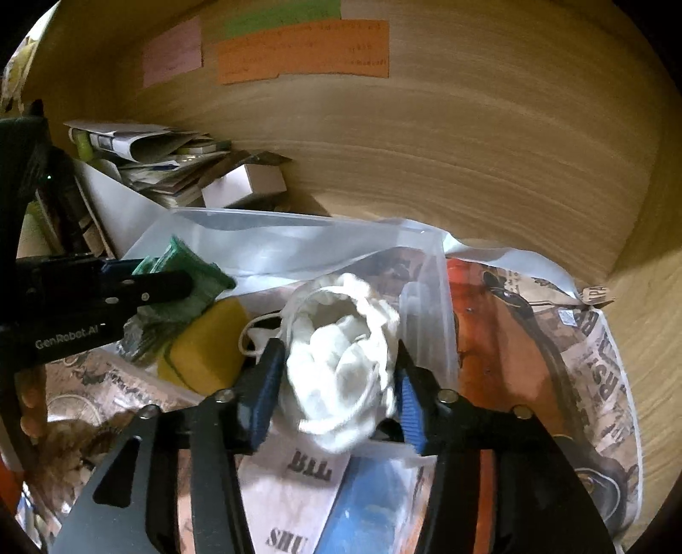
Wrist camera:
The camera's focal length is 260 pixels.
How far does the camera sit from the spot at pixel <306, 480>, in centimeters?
approx. 13.3 cm
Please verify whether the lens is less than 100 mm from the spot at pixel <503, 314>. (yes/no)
no
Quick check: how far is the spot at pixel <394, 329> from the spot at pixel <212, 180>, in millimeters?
approx. 245 mm
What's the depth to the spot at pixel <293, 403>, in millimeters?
approx. 98 mm
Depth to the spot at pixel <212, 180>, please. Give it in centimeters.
approx. 24.7 cm
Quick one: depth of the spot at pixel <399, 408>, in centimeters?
approx. 9.3 cm
